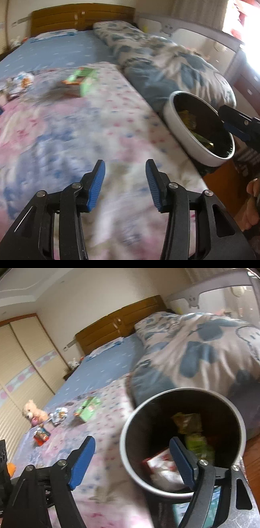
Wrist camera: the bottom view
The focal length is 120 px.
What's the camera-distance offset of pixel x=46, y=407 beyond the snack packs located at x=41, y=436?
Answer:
roughly 21.6 in
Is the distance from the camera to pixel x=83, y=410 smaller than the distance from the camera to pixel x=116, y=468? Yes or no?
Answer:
no
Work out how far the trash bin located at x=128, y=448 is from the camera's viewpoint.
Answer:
roughly 7.5 in
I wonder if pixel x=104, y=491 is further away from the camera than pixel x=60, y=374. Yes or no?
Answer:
no
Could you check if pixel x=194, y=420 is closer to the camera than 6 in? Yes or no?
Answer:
no
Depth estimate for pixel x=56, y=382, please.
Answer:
roughly 82.5 in
